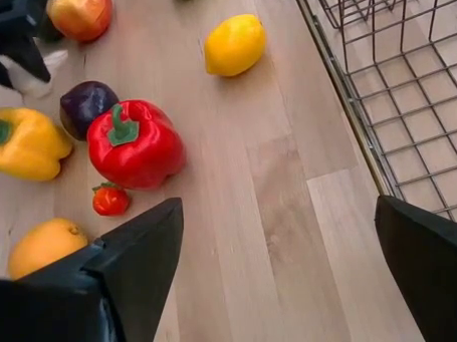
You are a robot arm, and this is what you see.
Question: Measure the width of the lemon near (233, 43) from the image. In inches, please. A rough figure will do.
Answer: Probably around 2in.

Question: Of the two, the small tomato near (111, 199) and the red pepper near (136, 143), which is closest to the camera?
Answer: The red pepper is nearer.

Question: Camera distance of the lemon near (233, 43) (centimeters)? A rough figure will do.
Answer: The lemon near (233, 43) sits about 31cm away.

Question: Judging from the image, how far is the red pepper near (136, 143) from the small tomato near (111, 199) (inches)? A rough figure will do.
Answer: Around 3in.

